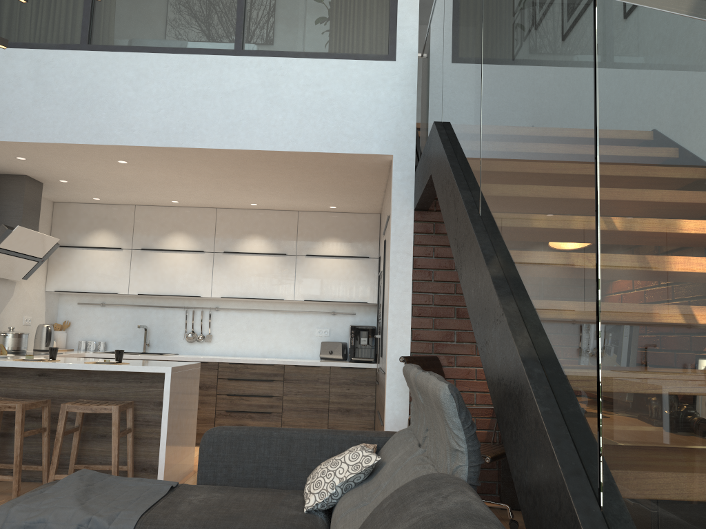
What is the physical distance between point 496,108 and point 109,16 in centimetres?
368

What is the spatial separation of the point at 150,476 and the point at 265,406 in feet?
5.65

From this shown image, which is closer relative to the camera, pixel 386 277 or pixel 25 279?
pixel 386 277

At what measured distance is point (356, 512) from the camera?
2115 millimetres

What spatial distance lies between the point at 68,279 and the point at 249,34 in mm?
3407

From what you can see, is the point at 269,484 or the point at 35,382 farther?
the point at 35,382

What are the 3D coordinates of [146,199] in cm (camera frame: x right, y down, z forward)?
(-208, -66, 615)

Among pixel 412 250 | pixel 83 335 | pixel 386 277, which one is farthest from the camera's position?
pixel 83 335

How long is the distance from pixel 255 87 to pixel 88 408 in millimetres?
2480

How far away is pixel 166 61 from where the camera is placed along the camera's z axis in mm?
4444

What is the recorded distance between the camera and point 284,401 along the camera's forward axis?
19.5 ft

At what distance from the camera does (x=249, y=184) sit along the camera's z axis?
5391 mm

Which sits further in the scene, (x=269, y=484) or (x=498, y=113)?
(x=269, y=484)

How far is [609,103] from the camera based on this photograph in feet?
3.49

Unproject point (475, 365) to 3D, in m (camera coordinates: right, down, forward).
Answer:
(0.84, 0.69, 4.18)

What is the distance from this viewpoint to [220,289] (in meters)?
6.33

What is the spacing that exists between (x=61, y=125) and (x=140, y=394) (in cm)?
201

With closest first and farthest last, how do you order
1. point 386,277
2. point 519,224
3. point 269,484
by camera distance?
point 519,224, point 269,484, point 386,277

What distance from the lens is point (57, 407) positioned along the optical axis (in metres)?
4.37

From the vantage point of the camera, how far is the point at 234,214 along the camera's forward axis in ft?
21.1

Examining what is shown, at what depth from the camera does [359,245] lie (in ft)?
20.9

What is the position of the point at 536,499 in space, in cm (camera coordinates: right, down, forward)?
(38, 48, 125)

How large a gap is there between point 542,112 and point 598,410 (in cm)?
73
